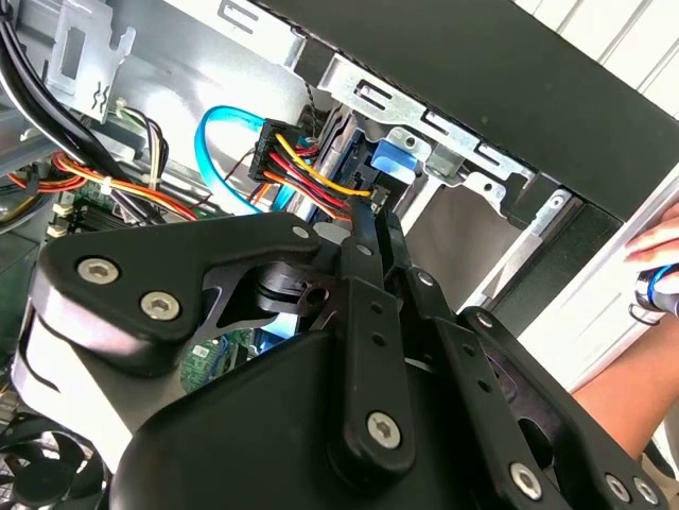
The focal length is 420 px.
- does the camera sit more than 38 centimetres from the point at (480, 241)
Answer yes or no.
- no
- Is the point at (149, 315) more than 4 centimetres from where the picture was taken? Answer yes or no.
- yes
- Measure how far the point at (57, 92) and the point at (93, 256) are from each other. Reply in plain English.
- Straight-line distance, the point at (57, 92) to the point at (93, 256): 21.7 centimetres.
- From the camera's point of view, is the point at (575, 371) or the point at (57, 92) farther away? Answer in a sentence.
- Looking at the point at (57, 92) and the point at (575, 371), the one further back is the point at (575, 371).
- Is the point at (453, 394) or is the point at (221, 83) the farther one from the camera? Answer in a sentence.
- For the point at (453, 394) versus the point at (221, 83), the deeper object is the point at (221, 83).
